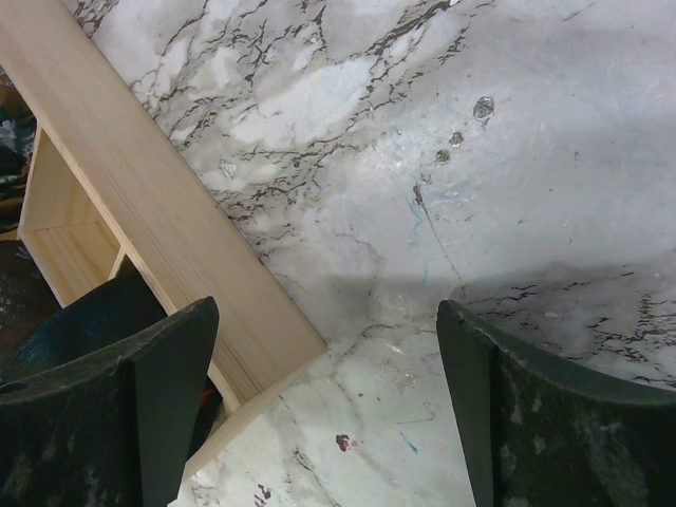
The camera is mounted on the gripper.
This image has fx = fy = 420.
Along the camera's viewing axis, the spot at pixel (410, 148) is fifteen centimetres out.
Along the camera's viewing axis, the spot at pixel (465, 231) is fourteen centimetres out.
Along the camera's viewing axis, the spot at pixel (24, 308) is twenty centimetres out.
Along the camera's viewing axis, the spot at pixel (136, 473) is nine centimetres out.
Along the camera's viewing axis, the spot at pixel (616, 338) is twelve centimetres out.
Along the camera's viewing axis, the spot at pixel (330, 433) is twenty centimetres out.
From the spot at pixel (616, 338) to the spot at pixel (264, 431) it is eighteen centimetres.
